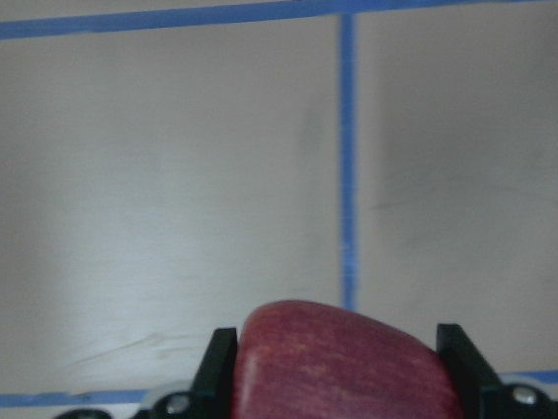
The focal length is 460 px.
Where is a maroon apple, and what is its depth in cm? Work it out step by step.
Position in the image: (313, 360)
Edge pixels: (236, 359), (439, 359)
Apparent size = 439 - 236 = 203 px
Real size ≈ 6.3 cm
Depth = focal length × real size / apparent size = 460 × 6.3 / 203 = 14.3 cm
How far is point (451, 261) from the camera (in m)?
0.285
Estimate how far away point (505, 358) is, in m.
0.295
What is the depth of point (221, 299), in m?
0.293
